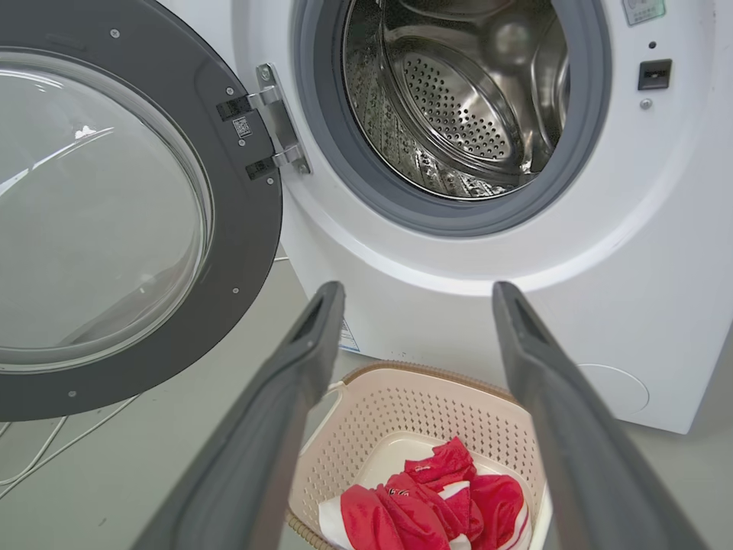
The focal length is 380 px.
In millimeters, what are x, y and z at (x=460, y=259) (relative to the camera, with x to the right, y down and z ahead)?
(122, -21, 489)

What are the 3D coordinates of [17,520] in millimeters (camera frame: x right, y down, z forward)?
(-644, 454, 731)

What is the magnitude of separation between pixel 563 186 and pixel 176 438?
80.8 centimetres

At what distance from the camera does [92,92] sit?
14.77 inches

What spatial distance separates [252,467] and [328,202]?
514mm

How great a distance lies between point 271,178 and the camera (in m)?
0.508

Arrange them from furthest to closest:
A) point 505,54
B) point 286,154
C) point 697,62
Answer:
point 505,54, point 286,154, point 697,62

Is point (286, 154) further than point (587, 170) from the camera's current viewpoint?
Yes

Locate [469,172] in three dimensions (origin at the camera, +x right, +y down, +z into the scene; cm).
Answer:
(21.3, -21.4, 76.5)

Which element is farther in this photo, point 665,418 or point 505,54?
point 505,54

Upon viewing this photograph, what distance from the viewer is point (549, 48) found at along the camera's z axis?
1.969 feet

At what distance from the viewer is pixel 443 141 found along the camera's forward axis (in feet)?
2.594

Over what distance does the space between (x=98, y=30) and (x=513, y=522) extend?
684 mm

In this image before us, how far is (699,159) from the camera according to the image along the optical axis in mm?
272

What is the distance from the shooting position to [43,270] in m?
0.409

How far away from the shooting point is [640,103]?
0.940 feet

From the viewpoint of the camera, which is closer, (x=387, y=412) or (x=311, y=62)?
(x=311, y=62)

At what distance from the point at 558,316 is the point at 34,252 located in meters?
0.568

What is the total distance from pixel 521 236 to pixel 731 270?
0.657ft

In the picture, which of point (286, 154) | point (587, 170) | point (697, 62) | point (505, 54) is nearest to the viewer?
point (697, 62)

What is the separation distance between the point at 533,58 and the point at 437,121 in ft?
0.722

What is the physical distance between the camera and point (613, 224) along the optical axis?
35.5cm

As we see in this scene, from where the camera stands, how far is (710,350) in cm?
36.5
